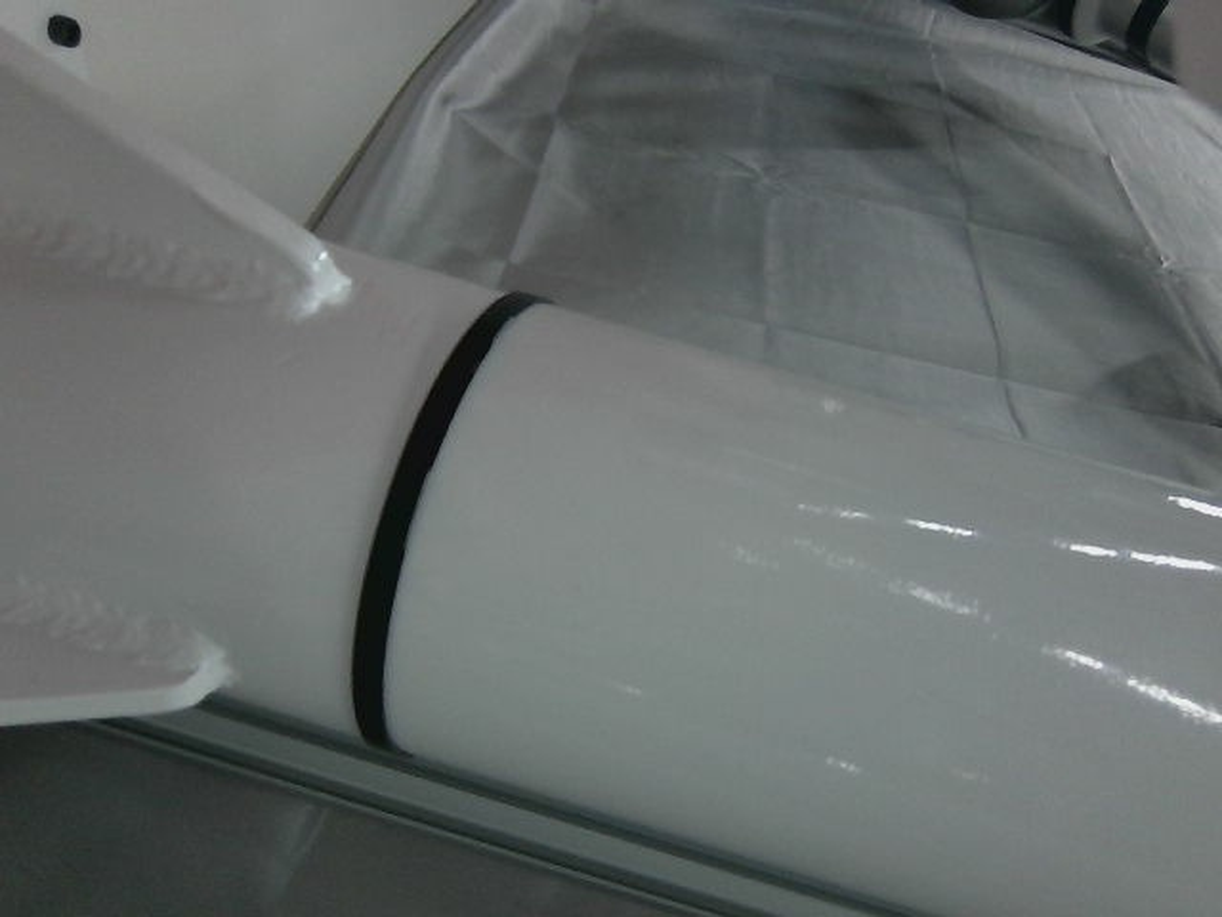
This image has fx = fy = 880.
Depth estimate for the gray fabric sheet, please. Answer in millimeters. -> 764
